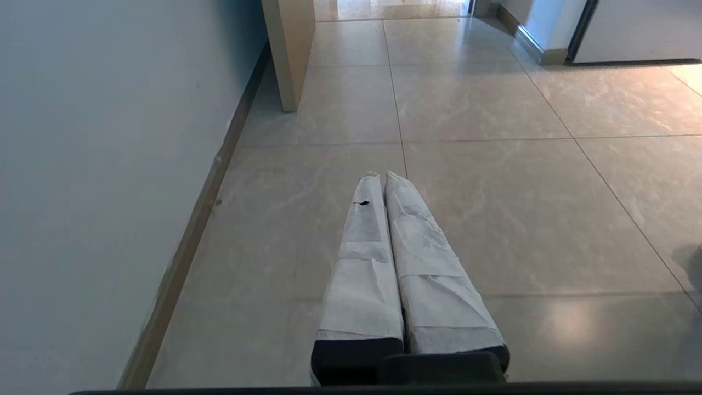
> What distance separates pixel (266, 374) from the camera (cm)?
Depth: 71.3 cm.
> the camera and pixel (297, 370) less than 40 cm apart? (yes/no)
No.
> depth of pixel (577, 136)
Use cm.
Pixel (577, 136) sits about 123.5 cm away.
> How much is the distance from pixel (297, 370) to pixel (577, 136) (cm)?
About 117.6 cm apart.
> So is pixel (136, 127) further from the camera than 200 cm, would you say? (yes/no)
No.
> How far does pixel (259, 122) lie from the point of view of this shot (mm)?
Pixel (259, 122) sits about 1347 mm away.
